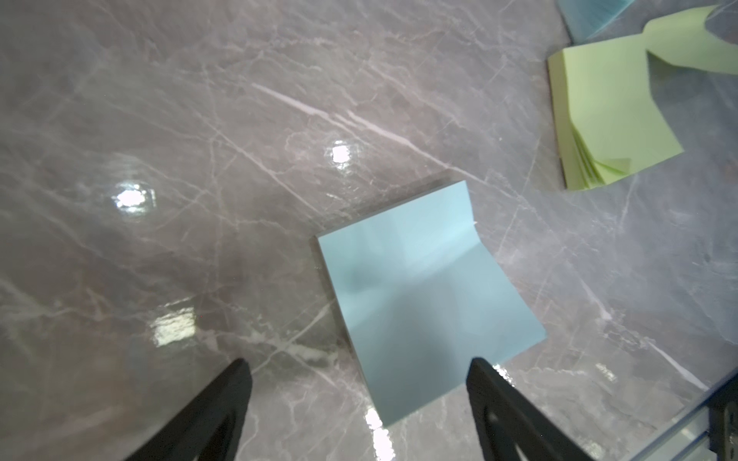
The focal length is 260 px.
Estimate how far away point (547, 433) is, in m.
0.064
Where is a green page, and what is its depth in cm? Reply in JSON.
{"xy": [665, 29], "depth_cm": 18.0}
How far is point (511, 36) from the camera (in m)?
0.144
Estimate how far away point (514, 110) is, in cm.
14.8
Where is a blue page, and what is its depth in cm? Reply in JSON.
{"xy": [424, 242], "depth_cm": 12.2}
